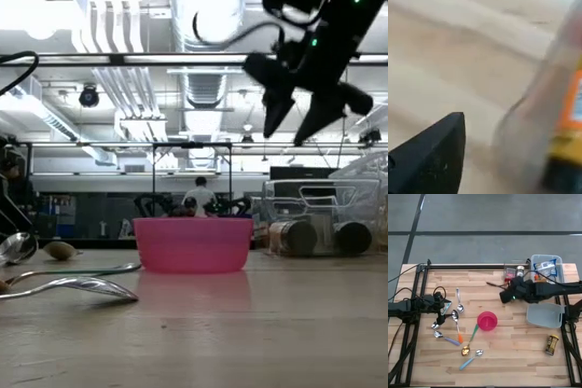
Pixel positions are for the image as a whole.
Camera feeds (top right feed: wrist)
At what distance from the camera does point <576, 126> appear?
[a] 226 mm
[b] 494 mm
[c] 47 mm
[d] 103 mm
a
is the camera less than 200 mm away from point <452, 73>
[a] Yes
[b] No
b
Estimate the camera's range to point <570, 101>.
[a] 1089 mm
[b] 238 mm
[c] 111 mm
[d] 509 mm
b
